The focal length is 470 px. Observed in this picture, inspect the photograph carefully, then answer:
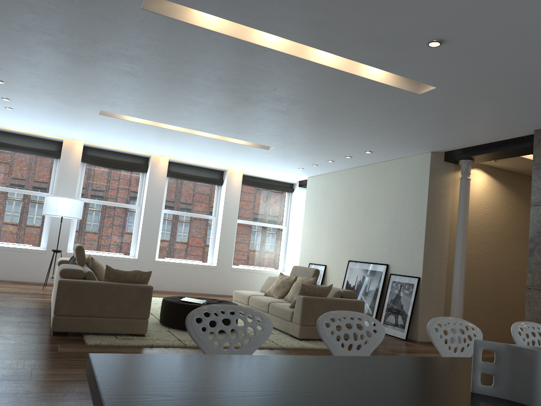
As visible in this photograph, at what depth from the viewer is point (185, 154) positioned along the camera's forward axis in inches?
392

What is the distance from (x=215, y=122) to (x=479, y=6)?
450 centimetres

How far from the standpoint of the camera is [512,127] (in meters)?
5.90

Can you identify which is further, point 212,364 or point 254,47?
point 254,47

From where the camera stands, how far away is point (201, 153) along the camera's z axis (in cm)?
972

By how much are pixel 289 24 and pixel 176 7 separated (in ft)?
3.27

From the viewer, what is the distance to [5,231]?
960cm

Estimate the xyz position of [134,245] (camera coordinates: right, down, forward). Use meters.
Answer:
(-3.09, 0.97, 10.67)

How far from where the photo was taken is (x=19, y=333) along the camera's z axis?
4871mm

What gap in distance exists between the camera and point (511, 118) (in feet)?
18.2

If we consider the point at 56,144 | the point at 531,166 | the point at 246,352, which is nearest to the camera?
the point at 246,352

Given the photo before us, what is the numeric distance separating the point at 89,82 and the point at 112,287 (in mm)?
2638

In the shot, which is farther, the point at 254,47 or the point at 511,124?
the point at 511,124

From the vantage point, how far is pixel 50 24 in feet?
14.4

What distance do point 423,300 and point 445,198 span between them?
66.2 inches

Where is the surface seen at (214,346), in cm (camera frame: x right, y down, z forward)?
(-25, 65, 212)

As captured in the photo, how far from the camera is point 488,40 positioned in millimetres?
3798

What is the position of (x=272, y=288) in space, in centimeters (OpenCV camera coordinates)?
(4, 142, 777)

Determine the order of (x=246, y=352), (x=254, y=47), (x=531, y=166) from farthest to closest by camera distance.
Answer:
(x=531, y=166) > (x=254, y=47) > (x=246, y=352)

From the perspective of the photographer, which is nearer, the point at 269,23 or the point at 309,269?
the point at 269,23

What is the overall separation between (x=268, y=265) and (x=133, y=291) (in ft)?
22.9

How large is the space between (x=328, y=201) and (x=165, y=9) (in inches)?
264

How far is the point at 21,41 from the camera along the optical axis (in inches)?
191
